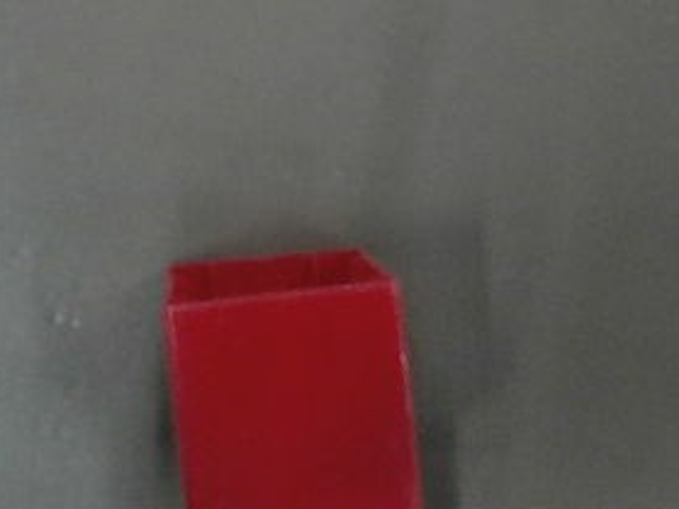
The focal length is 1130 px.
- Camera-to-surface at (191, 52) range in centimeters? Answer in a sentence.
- The camera is separated from the surface at (191, 52) by 17.1 cm.
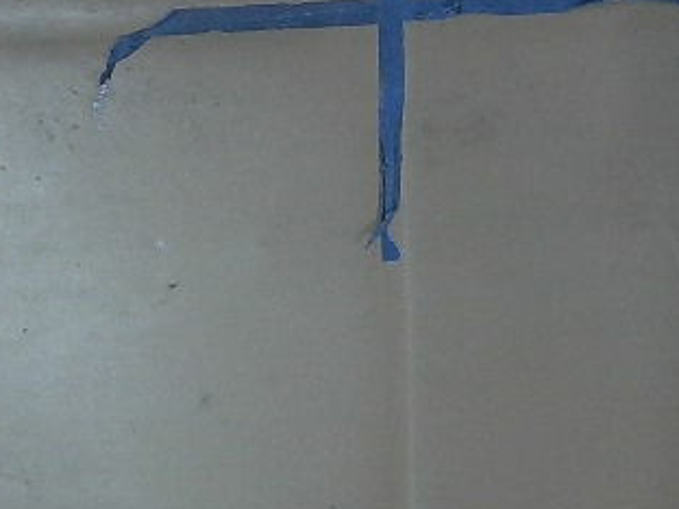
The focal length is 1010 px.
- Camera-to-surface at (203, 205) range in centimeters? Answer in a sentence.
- The camera is separated from the surface at (203, 205) by 41.7 cm.
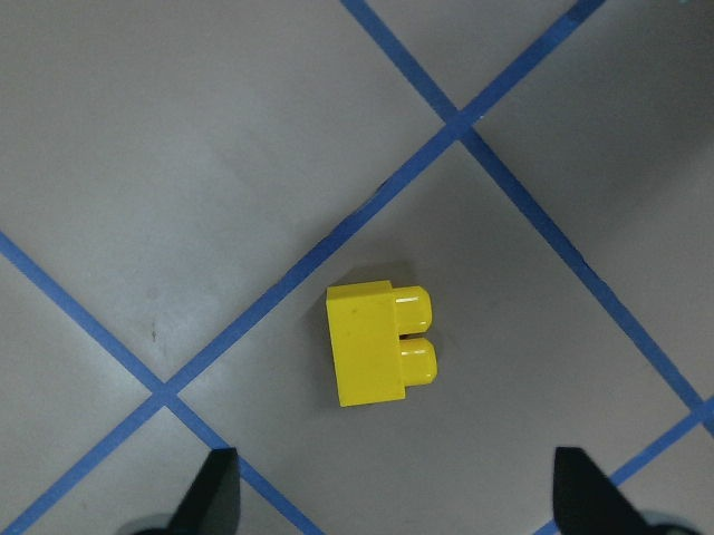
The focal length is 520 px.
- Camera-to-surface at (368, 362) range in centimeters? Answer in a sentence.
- The camera is separated from the surface at (368, 362) by 28.2 cm.
